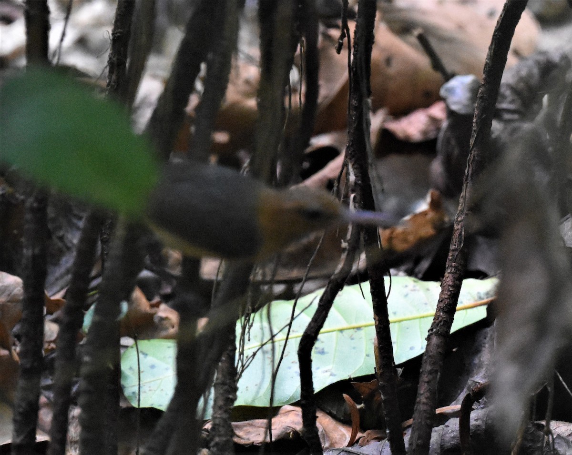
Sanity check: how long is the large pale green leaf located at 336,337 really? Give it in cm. 16.7 cm.
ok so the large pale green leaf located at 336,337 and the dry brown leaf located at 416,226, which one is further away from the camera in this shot The dry brown leaf.
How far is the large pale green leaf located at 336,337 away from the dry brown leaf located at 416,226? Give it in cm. 11.4 cm.
